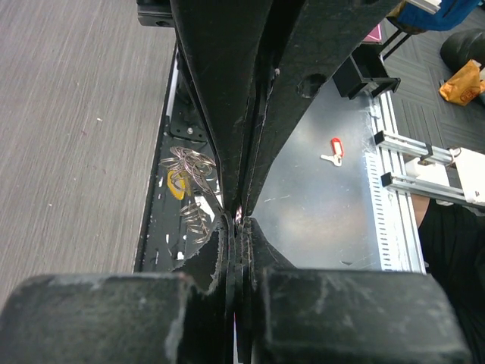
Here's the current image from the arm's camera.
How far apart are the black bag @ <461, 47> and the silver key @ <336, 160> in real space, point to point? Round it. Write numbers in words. two hundred ninety-six centimetres
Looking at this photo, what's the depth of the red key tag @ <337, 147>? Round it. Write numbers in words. sixty-seven centimetres
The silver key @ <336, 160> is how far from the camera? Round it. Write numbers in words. sixty-six centimetres
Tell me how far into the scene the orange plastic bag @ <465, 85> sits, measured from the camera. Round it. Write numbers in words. two hundred fifty centimetres
